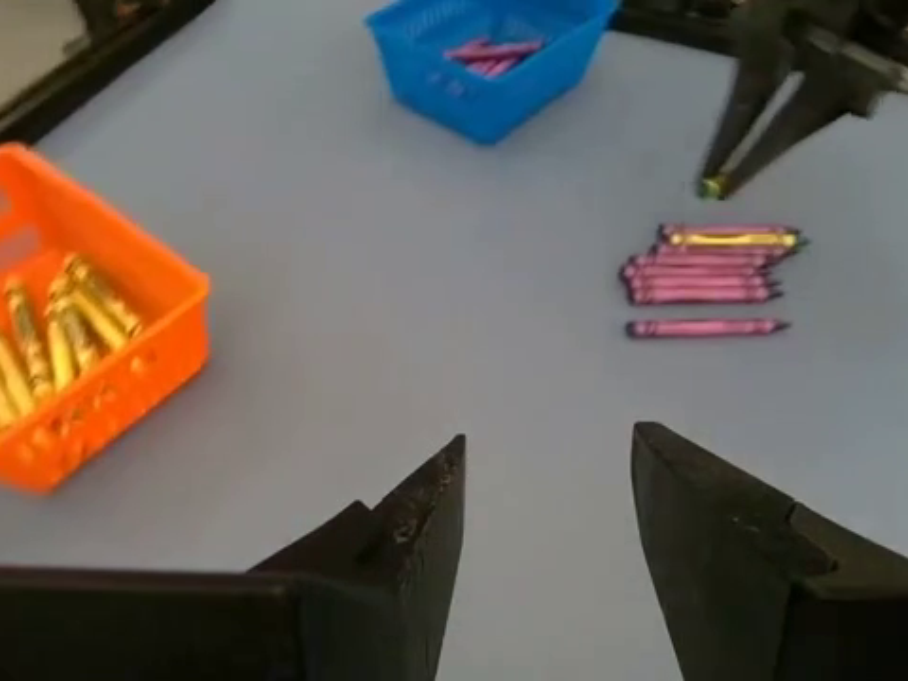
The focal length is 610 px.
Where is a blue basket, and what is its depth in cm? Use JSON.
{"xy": [479, 104], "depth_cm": 38.6}
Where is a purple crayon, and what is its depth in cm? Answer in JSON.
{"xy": [655, 328], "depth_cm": 32.5}
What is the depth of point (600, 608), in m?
0.245
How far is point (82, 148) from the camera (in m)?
0.389
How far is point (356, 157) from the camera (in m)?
0.402
